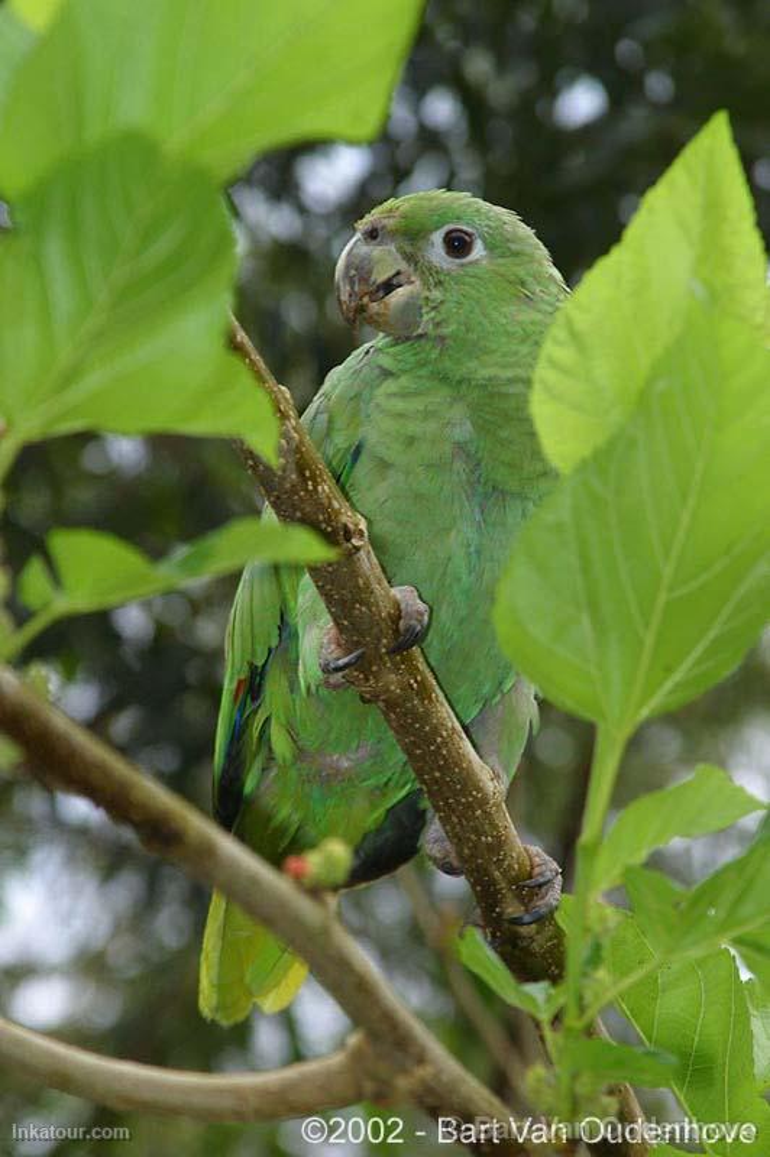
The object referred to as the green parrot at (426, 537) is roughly 34 centimeters long.
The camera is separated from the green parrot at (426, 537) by 79 centimeters.
